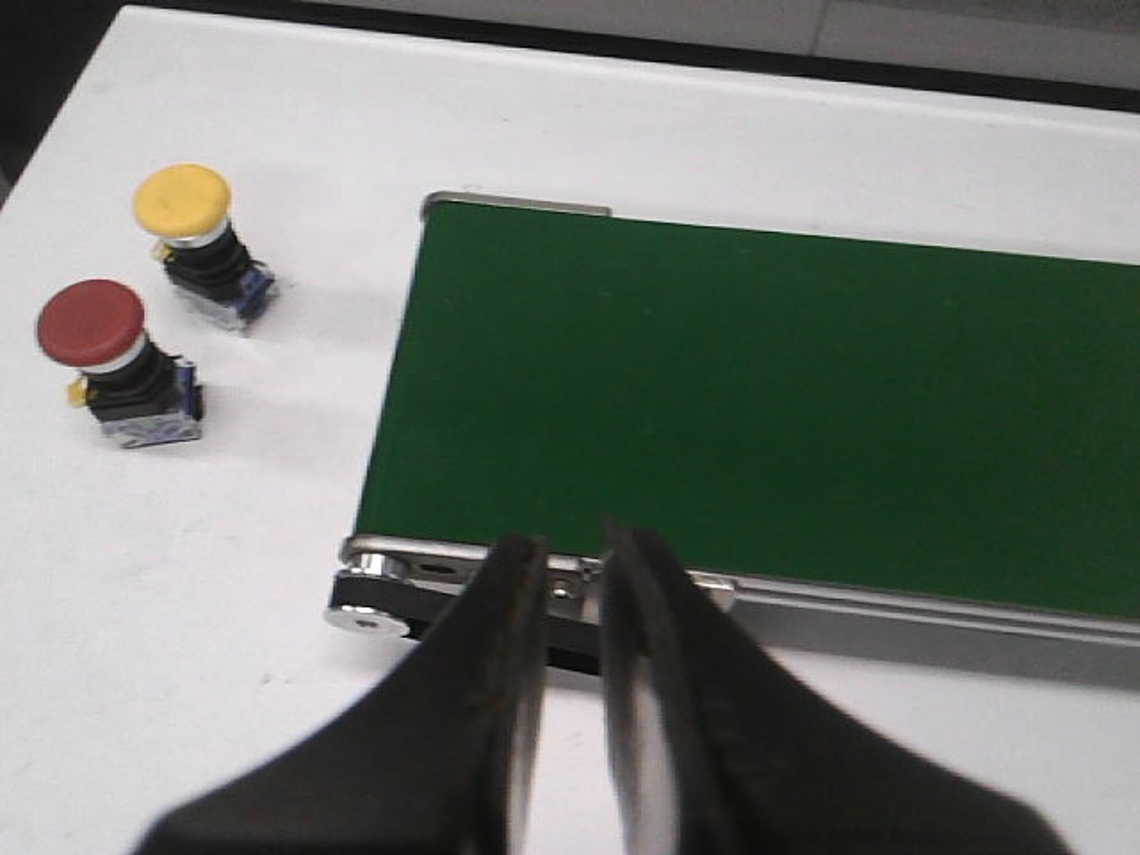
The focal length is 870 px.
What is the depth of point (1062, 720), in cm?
33.2
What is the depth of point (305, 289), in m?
0.425
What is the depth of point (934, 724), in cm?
33.1
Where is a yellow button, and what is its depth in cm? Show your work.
Pixel: (184, 200)
Opposite edges: (134, 201), (228, 201)
Size in pixels = 228 − 134 = 94 px
Real size ≈ 3.7 cm
Depth = focal length × real size / size in pixels = 870 × 3.7 / 94 = 34.2 cm
